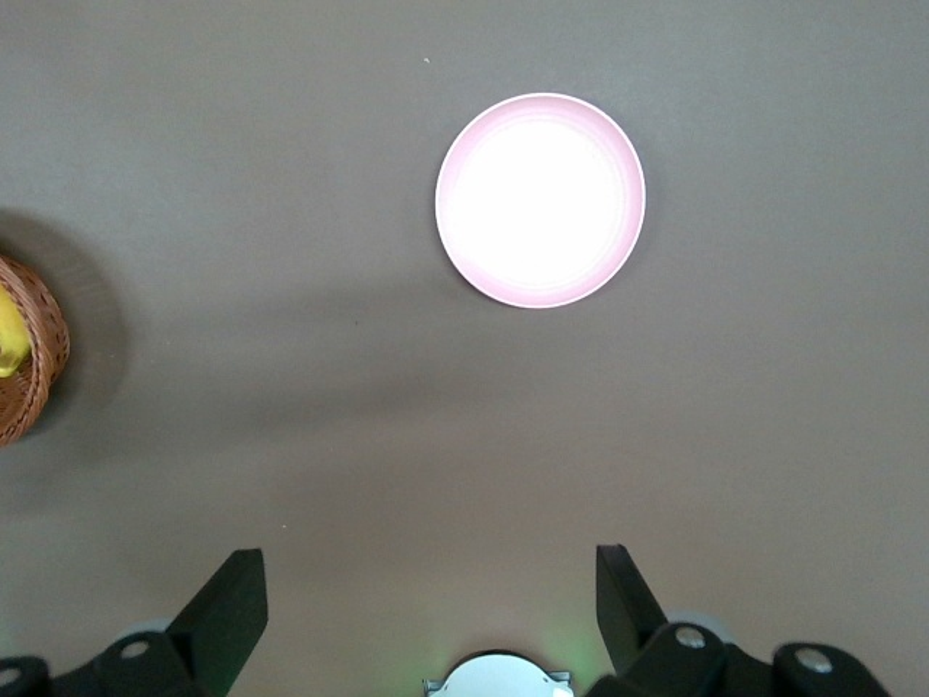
The end-effector-frame vertical offset from the gripper line to the pink plate at (x=540, y=192) comes out to 6.6 inches up.
The approach depth from the fingertips to the pink plate at (x=540, y=192) is about 15.5 inches.
The arm's lateral step to align the jaws with the pink plate at (x=540, y=192) is 3.3 inches right.
